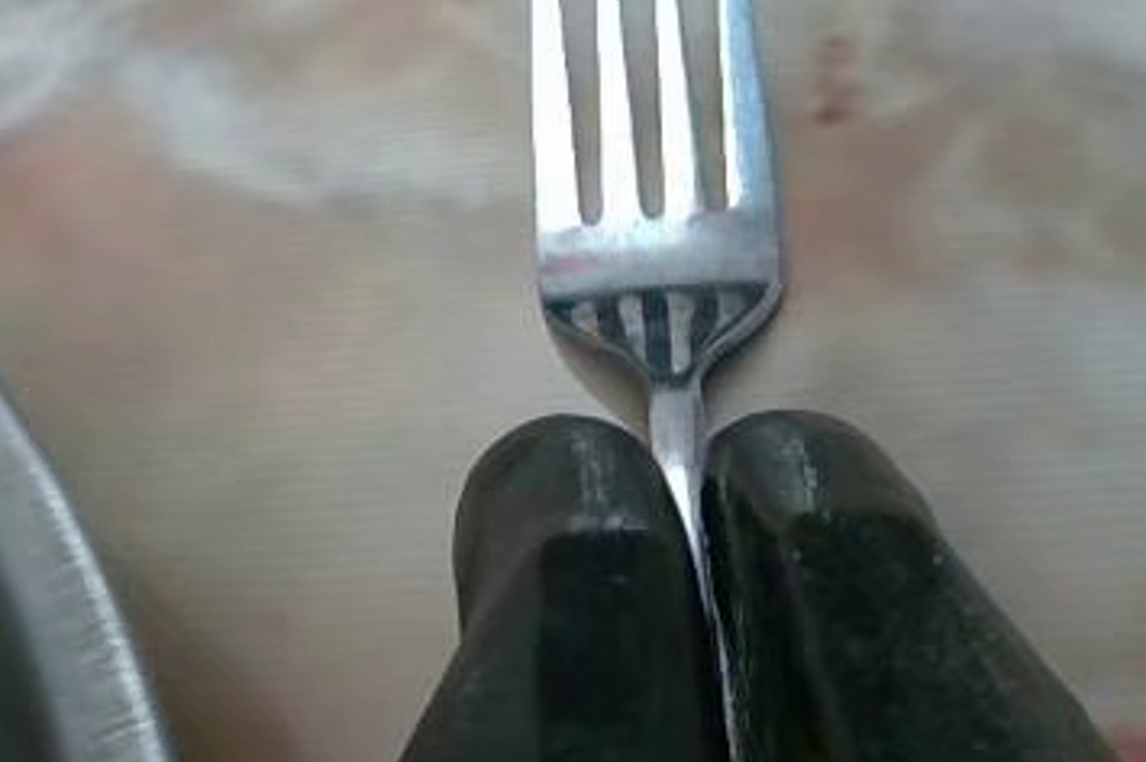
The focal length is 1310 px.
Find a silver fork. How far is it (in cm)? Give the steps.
Location: (663, 288)
Edge pixels: (538, 245), (779, 225)
Size in pixels = √((779 - 538)² + (245 - 225)²) = 242 px
Physical size ≈ 2.3 cm
Depth = focal length × physical size / size in pixels = 1310 × 2.3 / 242 = 12.5 cm
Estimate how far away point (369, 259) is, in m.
0.127
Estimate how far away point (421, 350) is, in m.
0.120
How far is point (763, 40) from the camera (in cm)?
13.7
